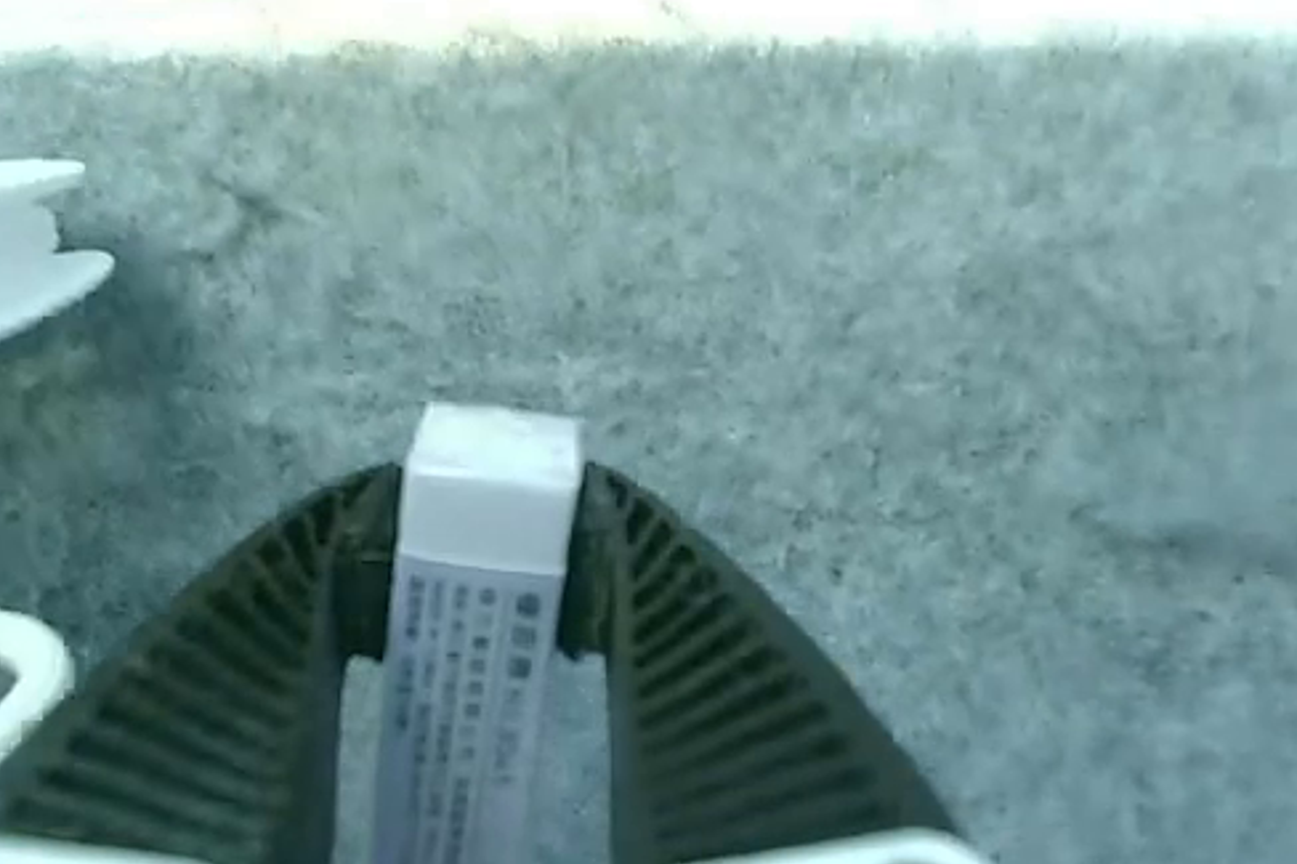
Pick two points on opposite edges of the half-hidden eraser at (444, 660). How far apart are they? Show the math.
Real span ≈ 1.6 cm
Endpoints: (385, 652), (546, 675)
Span in pixels = √((546 − 385)² + (675 − 652)²) = 163 px
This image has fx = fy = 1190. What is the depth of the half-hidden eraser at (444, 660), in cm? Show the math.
Depth = focal length × real span / span in pixels = 1190 × 1.6 / 163 = 11.7 cm
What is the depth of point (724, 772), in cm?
8.6
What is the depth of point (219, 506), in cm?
20.4
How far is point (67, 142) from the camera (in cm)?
21.5
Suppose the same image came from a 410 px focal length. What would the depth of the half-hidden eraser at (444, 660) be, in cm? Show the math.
Depth = focal length × real span / span in pixels = 410 × 1.6 / 163 = 4.0 cm
